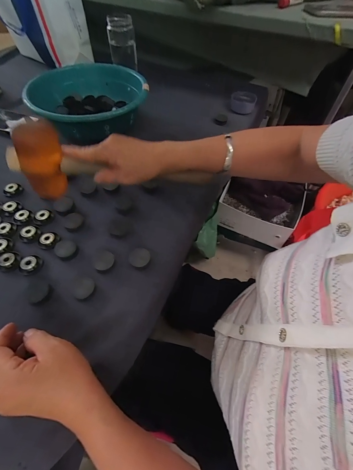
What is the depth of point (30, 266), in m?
0.33
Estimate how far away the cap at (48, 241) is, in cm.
36.5
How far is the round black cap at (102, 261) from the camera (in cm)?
34.9
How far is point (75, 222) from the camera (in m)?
0.38
